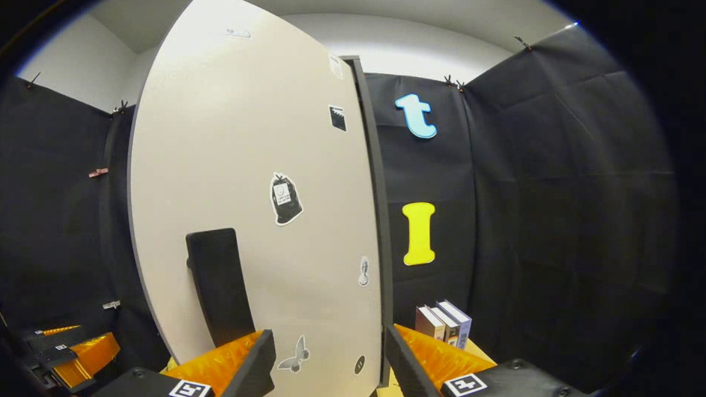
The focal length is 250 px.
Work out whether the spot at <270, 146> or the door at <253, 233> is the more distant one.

The spot at <270, 146>.

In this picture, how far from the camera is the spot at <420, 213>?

Approximately 1.119 m.

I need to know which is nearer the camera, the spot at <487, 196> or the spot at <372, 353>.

The spot at <372, 353>.

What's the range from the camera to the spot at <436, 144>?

Approximately 1.177 m.

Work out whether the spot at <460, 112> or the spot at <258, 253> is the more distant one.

The spot at <460, 112>.

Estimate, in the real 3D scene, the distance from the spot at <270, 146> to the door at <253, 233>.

Approximately 0.100 m.

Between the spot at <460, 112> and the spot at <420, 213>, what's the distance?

Approximately 0.744 m.

